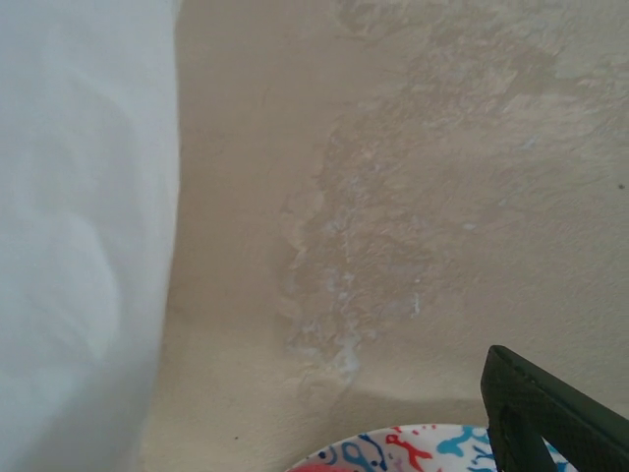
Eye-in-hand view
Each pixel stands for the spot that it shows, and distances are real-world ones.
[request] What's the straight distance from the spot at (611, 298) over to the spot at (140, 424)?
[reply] Around 24.6 centimeters.
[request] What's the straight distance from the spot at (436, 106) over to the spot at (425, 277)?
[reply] Around 10.1 centimeters.
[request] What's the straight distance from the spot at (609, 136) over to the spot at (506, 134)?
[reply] Around 4.4 centimeters.
